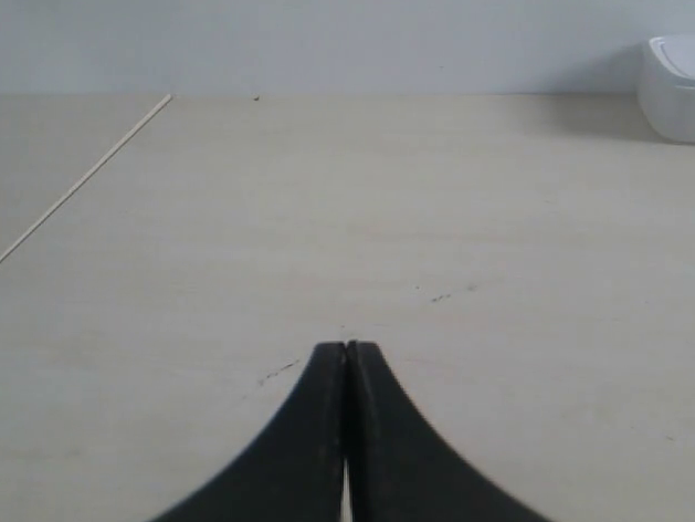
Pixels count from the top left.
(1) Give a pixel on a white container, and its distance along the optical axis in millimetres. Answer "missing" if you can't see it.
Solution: (673, 89), 491 mm
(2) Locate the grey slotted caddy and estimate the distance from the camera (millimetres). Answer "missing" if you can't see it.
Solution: missing
